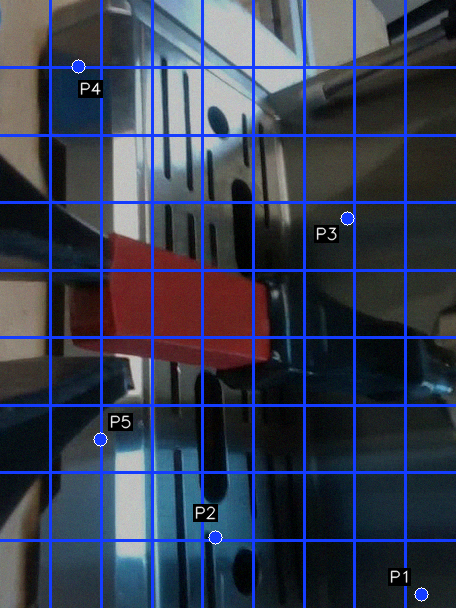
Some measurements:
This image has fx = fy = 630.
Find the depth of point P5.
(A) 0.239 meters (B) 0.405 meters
A
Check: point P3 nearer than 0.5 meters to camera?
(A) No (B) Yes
B
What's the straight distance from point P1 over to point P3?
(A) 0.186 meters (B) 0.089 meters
A
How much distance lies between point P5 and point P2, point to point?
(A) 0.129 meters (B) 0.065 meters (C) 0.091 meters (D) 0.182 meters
B
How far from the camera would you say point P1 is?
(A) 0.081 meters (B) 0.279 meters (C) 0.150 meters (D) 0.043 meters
B
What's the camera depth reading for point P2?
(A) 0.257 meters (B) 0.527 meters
A
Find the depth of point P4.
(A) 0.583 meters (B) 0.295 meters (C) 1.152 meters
B
